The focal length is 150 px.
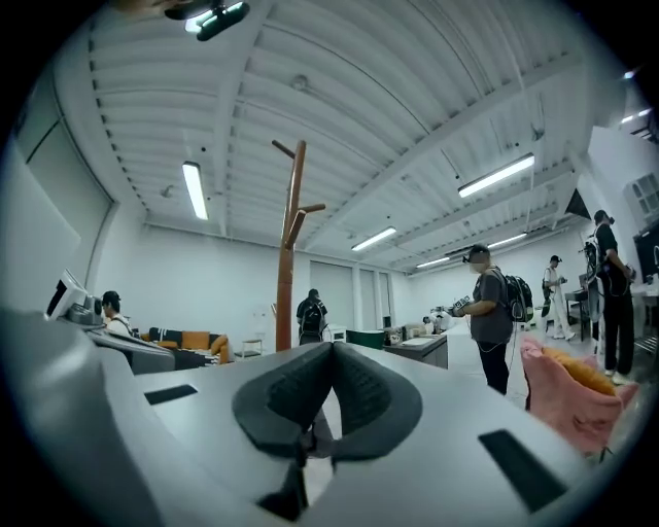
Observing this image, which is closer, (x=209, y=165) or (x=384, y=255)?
(x=209, y=165)

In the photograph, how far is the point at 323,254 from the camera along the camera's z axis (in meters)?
4.902

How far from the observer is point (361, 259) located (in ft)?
17.706

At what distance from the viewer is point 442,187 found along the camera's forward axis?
7.563 ft

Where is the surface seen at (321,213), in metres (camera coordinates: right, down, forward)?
(-0.226, -1.123, 3.162)

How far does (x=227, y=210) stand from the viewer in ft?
9.067

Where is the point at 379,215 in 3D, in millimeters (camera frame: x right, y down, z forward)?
(1021, -1127, 3243)

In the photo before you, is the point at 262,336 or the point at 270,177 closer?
the point at 270,177

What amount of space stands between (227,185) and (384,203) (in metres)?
2.873

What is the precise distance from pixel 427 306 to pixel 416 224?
360.2cm

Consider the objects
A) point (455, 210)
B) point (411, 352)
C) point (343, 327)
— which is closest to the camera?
point (411, 352)

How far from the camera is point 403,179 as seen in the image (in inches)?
88.12

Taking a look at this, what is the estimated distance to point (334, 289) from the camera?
512.7 centimetres

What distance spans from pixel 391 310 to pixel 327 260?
3.187 m

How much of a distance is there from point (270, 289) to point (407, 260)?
186.07 inches

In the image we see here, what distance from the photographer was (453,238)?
13.445ft

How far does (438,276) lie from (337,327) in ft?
14.228

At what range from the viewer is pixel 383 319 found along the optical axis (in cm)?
565.4

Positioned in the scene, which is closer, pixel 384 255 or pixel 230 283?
pixel 230 283

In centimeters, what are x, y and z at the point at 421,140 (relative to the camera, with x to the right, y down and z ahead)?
(112.7, -160.9, 149.9)

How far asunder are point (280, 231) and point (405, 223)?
10.164 feet

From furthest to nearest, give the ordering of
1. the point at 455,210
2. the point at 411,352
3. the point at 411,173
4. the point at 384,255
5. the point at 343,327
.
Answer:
the point at 384,255, the point at 343,327, the point at 455,210, the point at 411,173, the point at 411,352

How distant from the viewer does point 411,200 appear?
2.716m
